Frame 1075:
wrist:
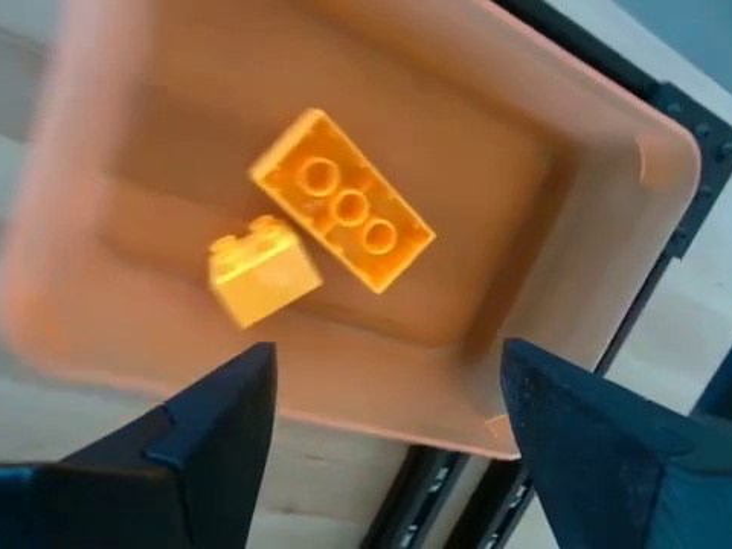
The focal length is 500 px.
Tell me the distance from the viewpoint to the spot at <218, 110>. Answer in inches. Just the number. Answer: 7.1
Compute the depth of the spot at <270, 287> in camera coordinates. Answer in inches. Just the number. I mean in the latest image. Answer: 6.8
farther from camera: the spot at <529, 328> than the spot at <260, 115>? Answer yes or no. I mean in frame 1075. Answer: Yes.
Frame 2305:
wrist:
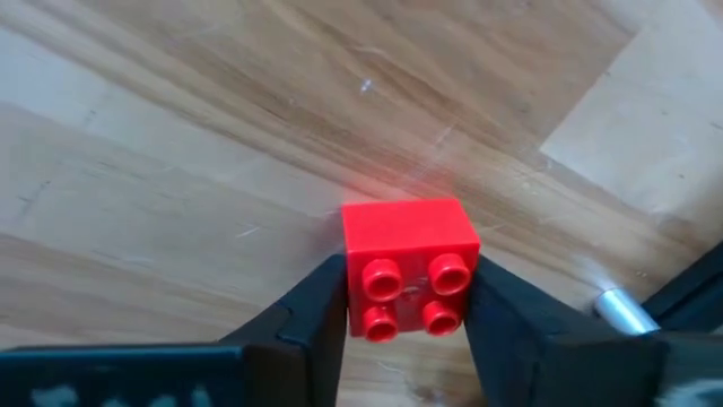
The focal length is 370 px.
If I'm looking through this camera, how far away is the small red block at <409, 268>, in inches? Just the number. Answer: 3.5
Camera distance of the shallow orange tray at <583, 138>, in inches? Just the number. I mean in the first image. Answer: 8.0
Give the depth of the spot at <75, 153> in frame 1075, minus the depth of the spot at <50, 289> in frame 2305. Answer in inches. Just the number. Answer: 2.7
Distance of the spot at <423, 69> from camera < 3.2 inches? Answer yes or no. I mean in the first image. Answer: No.
